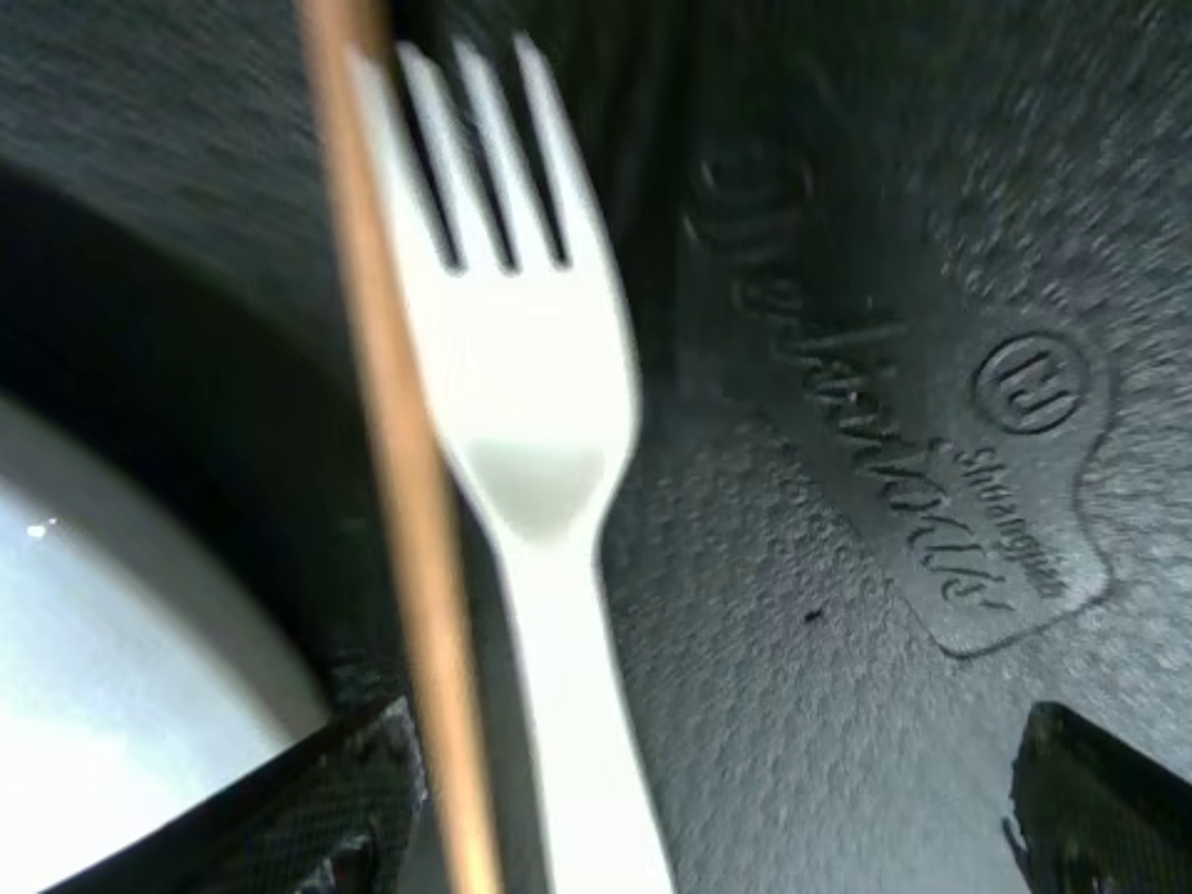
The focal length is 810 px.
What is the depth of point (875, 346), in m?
0.103
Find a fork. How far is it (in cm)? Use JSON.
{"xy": [515, 321], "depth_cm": 9.5}
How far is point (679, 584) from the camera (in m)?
0.121
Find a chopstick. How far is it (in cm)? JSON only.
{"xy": [334, 36], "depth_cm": 8.6}
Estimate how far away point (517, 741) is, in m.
0.130
